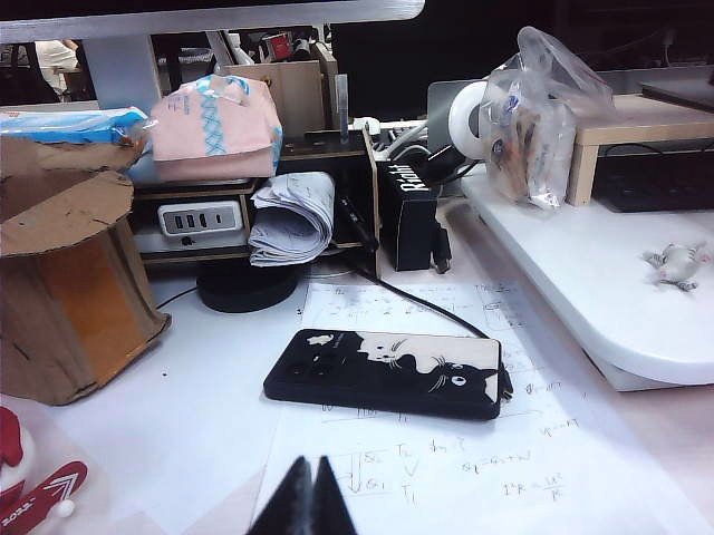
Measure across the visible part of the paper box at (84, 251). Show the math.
Actual size ≈ 20.8 cm
Edges: (84, 146), (84, 395)
Apparent size = 395 - 146 = 249 px
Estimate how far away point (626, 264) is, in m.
0.411
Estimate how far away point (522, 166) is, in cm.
51.9
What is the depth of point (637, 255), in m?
0.425
